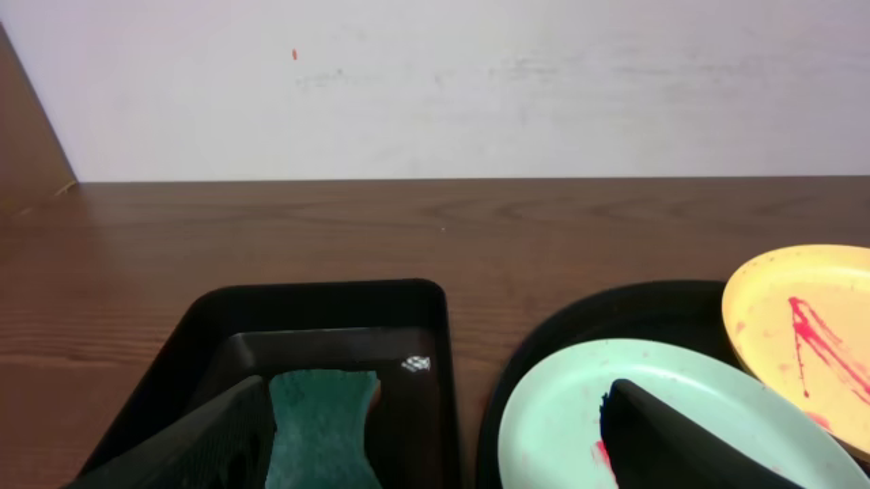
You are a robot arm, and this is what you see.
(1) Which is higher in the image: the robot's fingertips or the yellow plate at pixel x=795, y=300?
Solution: the yellow plate at pixel x=795, y=300
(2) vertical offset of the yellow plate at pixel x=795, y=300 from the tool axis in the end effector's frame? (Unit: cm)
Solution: down 11.0 cm
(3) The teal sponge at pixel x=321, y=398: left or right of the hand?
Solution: left
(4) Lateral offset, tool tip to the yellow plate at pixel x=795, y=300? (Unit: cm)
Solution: right 27.0 cm
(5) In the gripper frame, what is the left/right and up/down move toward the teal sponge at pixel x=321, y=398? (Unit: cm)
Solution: left 6.7 cm, then down 12.0 cm
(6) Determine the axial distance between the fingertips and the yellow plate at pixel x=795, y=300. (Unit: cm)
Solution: 20.7 cm
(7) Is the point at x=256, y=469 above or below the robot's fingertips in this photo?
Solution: below
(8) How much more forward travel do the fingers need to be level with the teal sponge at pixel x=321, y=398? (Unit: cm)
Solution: 11.9 cm
